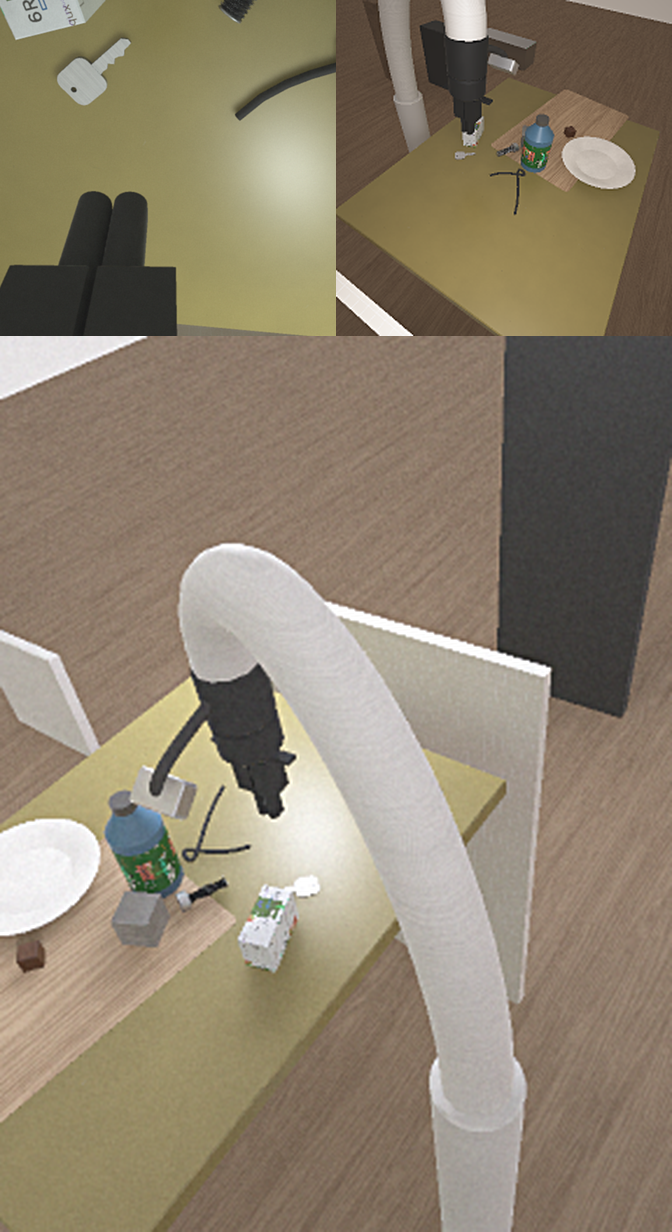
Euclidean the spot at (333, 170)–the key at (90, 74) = 7.4 inches
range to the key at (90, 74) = 8.8 inches
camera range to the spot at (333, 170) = 10.4 inches
